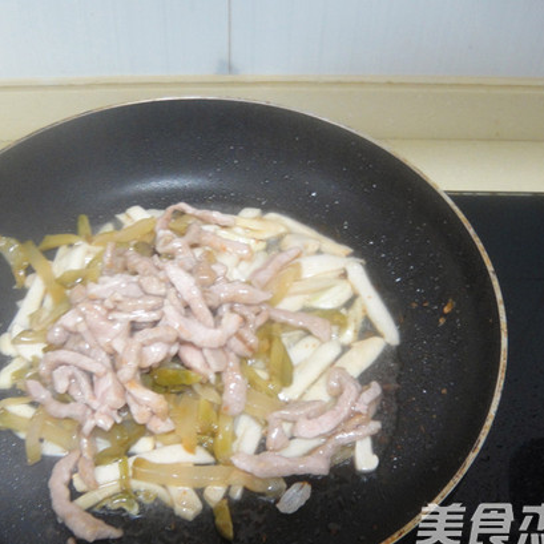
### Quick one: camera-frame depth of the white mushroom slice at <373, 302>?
511 mm

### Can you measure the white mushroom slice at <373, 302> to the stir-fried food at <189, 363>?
99 mm

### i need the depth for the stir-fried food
480 mm

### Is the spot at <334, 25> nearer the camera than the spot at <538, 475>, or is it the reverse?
The spot at <538, 475>

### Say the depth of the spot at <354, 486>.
456 mm

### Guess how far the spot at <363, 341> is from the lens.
499 mm

